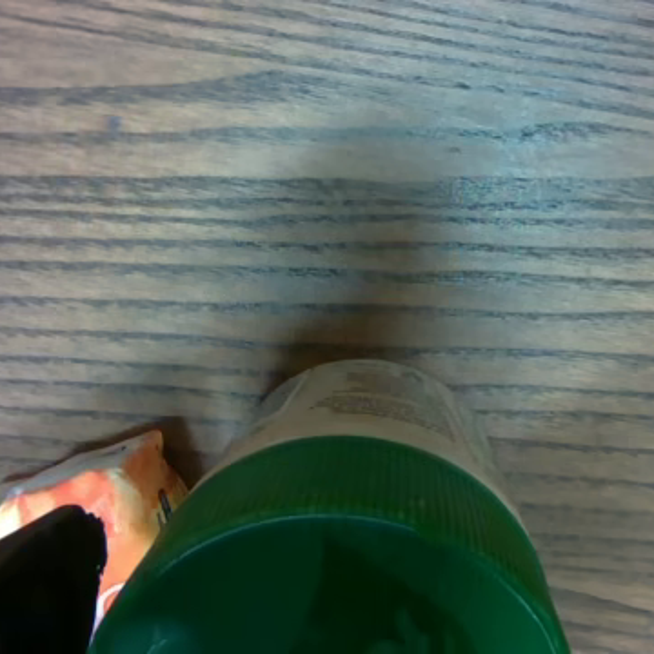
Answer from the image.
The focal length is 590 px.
Query: Which way must the orange packet at (117, 480) move to reach the container at (342, 545), left or right?
Result: Right.
Query: To get to the container at (342, 545), which way along the depth axis does the orange packet at (117, 480) move, closer to the camera or farther from it?
Result: Closer.
